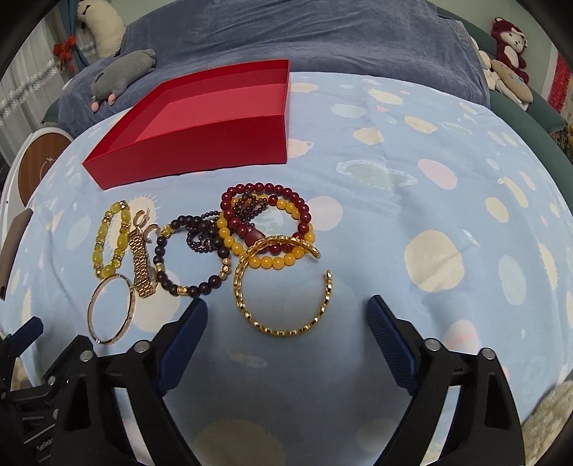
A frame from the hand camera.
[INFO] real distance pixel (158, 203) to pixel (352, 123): 229 millimetres
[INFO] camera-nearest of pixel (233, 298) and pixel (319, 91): pixel (233, 298)
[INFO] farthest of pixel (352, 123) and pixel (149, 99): pixel (149, 99)
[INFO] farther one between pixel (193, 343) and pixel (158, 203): pixel (158, 203)
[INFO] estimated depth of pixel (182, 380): 104 millimetres
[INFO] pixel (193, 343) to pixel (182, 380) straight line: 41 millimetres
